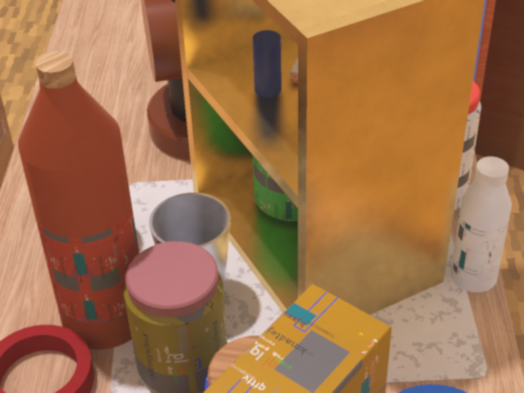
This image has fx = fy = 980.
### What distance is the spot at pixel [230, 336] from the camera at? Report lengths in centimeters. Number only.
97.9

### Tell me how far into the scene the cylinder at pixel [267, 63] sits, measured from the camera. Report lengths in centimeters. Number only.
93.7

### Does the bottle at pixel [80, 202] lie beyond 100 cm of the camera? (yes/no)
No.

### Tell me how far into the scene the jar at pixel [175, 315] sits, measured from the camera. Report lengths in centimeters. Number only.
84.8

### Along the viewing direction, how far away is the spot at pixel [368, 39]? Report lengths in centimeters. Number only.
76.3

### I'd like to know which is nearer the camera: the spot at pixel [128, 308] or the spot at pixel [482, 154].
spot at pixel [128, 308]

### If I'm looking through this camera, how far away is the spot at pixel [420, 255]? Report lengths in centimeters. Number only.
97.5

